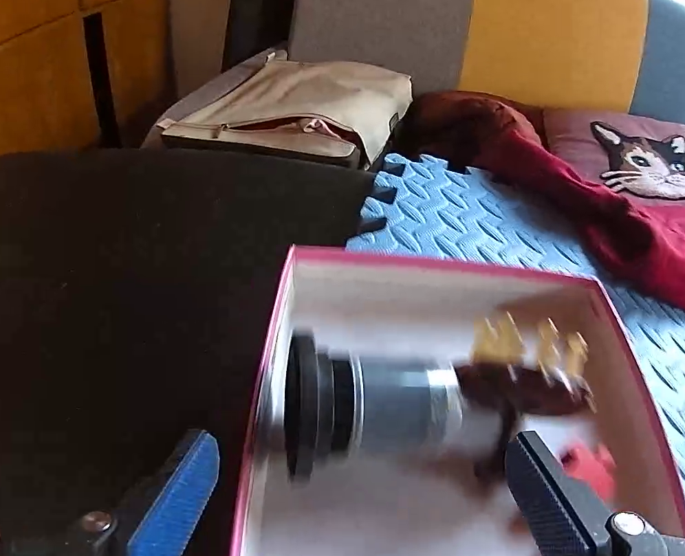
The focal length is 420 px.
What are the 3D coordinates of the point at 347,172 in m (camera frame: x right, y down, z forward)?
(0.004, -0.100, 0.394)

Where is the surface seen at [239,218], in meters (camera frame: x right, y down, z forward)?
(-0.082, -0.048, 0.331)

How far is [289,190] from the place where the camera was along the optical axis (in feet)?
1.195

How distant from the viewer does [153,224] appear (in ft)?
1.068

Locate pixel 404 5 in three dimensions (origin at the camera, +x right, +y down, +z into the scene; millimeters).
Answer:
(120, -573, 741)

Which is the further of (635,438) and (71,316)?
(71,316)

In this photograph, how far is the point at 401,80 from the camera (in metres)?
0.654

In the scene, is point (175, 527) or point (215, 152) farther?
point (215, 152)

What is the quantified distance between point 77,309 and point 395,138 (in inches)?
20.59

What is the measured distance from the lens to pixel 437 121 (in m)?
0.616

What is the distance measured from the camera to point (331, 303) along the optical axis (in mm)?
231

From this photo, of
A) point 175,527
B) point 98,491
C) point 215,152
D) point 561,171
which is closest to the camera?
point 175,527

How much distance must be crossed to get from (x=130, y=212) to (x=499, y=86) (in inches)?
29.63

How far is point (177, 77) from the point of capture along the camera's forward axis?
1.209 metres

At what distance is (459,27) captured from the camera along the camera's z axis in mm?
734

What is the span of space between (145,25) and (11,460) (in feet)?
3.997

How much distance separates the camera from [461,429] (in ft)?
0.600

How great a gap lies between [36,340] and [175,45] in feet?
4.097

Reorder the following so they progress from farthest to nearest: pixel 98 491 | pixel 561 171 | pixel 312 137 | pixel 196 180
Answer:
pixel 312 137, pixel 196 180, pixel 561 171, pixel 98 491

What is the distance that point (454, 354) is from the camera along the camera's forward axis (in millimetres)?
216

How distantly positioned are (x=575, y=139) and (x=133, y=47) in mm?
1117

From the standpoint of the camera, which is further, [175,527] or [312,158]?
[312,158]

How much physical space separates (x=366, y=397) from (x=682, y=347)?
0.857 ft
